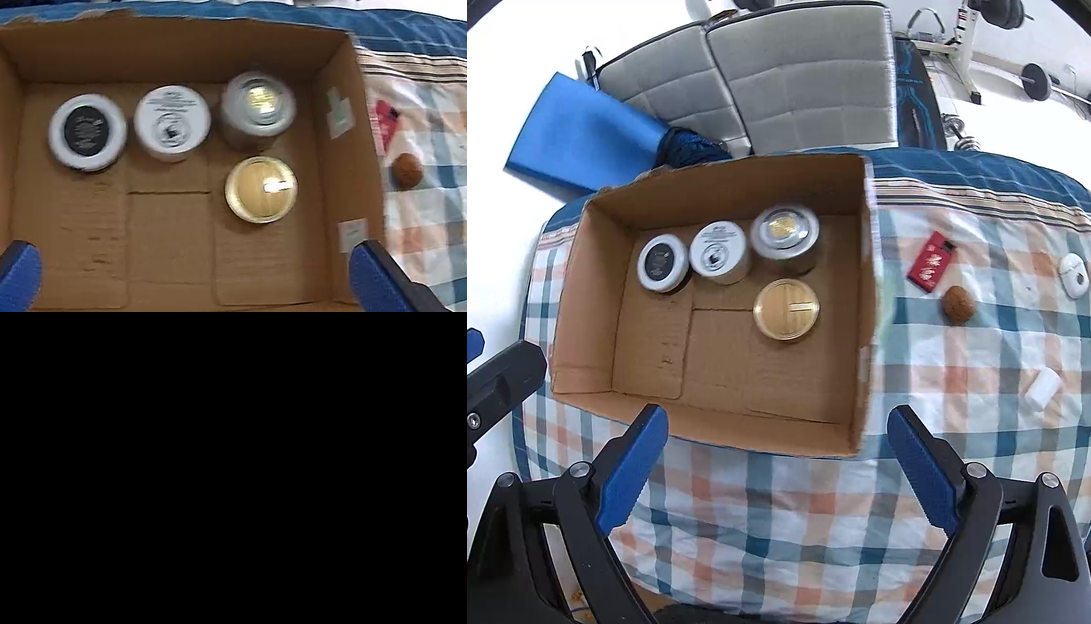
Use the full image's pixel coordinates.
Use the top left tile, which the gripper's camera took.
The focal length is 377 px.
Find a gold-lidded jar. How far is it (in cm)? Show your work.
Pixel: (260, 190)
Edge pixels: (224, 190), (297, 190)
Size in the image = 297 - 224 = 73 px
Real size ≈ 6.7 cm
Depth = focal length · real size / size in the image = 377 · 6.7 / 73 = 34.6 cm
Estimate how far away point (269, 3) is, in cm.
43.9
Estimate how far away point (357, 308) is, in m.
0.272
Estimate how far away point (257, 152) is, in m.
0.365
